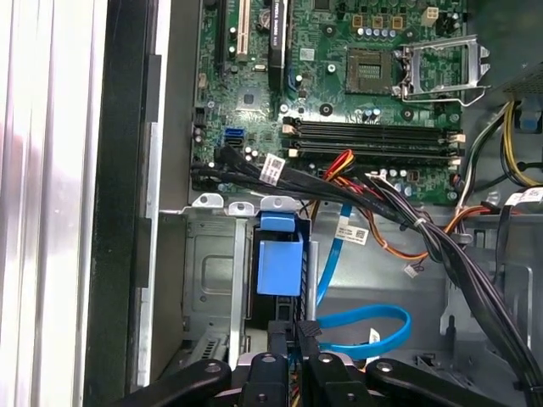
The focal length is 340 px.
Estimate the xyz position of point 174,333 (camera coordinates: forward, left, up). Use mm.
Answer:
(279, 79, -105)

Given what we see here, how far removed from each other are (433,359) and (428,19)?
0.314 m

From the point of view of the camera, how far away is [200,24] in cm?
31.3

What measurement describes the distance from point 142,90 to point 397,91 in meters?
0.242

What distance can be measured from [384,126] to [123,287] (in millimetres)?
253

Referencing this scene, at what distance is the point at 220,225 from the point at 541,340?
25.2cm

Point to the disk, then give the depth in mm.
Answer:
(279, 265), 165 mm

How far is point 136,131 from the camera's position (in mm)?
150

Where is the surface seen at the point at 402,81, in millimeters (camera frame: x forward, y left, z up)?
(306, -122, 115)

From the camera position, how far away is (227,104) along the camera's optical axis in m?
0.309

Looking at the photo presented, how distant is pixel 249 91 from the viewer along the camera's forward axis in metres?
0.310

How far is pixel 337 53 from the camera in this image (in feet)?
1.022

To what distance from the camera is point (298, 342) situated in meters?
0.140

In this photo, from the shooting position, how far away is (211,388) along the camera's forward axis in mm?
102

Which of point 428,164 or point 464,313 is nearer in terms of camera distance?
point 464,313

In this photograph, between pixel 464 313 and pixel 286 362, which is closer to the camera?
pixel 286 362

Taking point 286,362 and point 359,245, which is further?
point 359,245

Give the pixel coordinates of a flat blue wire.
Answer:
[361, 349]

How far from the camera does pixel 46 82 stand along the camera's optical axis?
32.7 centimetres
